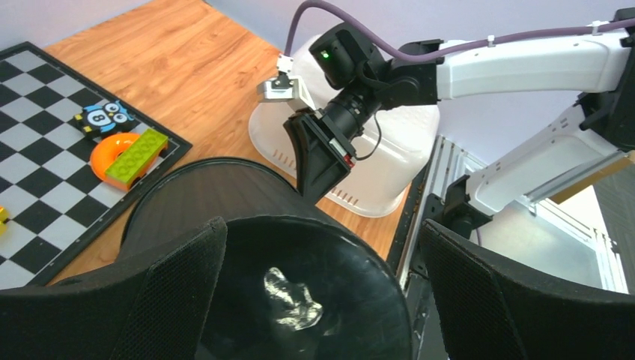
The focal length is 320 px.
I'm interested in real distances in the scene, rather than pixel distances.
How far from the point at (466, 320) is the point at (429, 28)? Answer in a sentence. -> The point at (466, 320) lies at a distance from the point at (429, 28) of about 72.3 centimeters.
How far from the point at (613, 253) is the point at (138, 124)? Answer in a sentence. -> The point at (613, 253) lies at a distance from the point at (138, 124) of about 117.1 centimeters.
How far from the point at (395, 243) is the point at (380, 183)? Answer in a sentence. -> The point at (395, 243) lies at a distance from the point at (380, 183) of about 12.8 centimeters.
Which one is farther, camera-wise: the point at (466, 320) or the point at (380, 183)? Answer in a sentence. -> Between the point at (380, 183) and the point at (466, 320), the one that lies farther from the camera is the point at (380, 183).
Does the point at (395, 243) fall at a range of less than 90 centimeters from the camera? Reply YES or NO. -> YES
Relative to the camera, is the point at (613, 253) farther off than the point at (138, 124)? Reply YES or NO. -> YES
